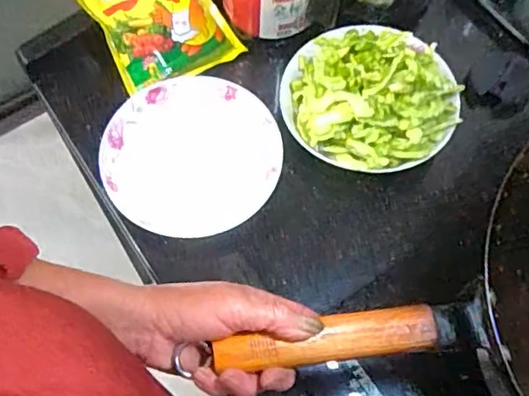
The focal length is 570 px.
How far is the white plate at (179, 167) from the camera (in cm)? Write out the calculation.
Opposite edges: (98, 157), (283, 157)
Real size ~ 18.5 cm
Size in pixels = 283 - 98 = 185 px
Depth = focal length * real size / size in pixels = 570 * 18.5 / 185 = 57.0 cm
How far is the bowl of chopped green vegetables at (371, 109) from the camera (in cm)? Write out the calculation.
Opposite edges: (279, 89), (463, 89)
Real size ~ 18.4 cm
Size in pixels = 463 - 279 = 184 px
Depth = focal length * real size / size in pixels = 570 * 18.4 / 184 = 57.0 cm
